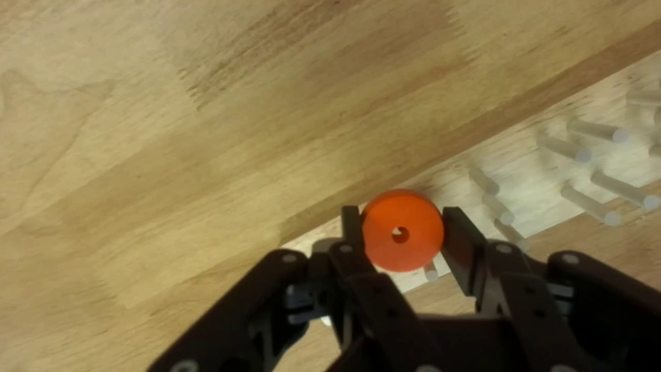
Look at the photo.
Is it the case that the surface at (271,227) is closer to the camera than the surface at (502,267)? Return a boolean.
False
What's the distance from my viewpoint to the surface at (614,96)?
0.174 m.
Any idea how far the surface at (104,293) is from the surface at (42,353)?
0.072 m.
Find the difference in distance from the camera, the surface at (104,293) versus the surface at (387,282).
0.135 m.
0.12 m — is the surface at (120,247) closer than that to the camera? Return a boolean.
False
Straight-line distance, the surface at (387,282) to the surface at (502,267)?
0.039 m.
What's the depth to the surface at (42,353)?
0.254 m.
